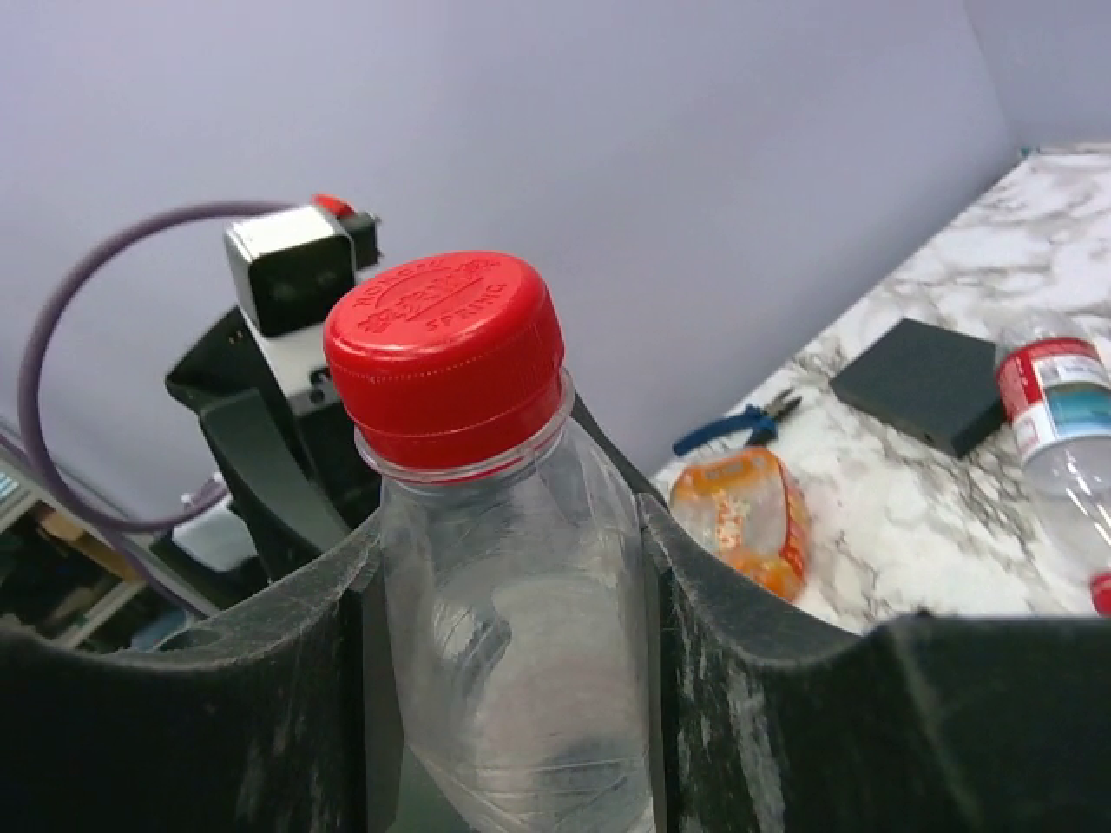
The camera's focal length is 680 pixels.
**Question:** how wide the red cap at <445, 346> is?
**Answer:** 0.031 m

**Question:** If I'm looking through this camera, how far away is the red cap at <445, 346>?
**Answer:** 0.081 m

